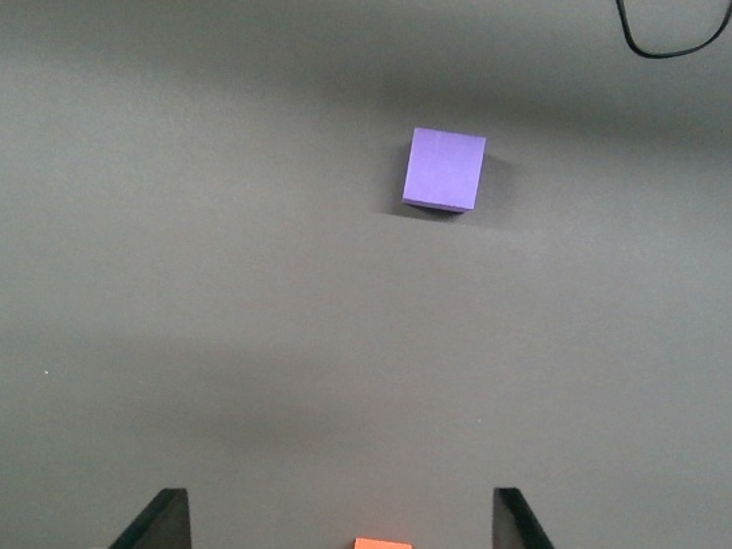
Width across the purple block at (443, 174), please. ~6.1 cm.
